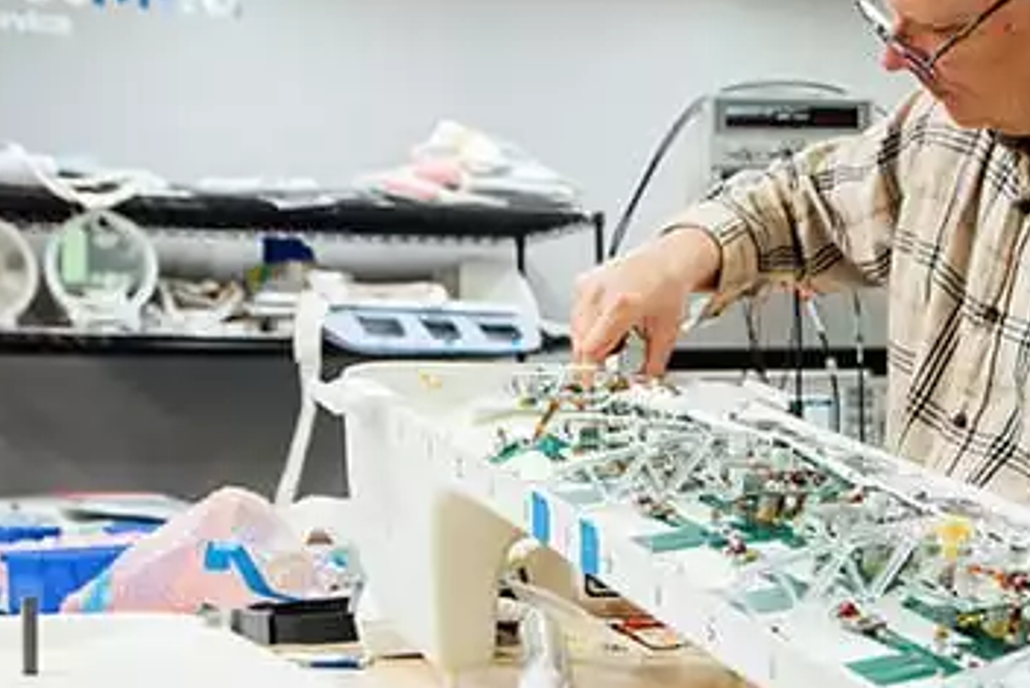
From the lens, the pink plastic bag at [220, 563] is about 1842 mm away.
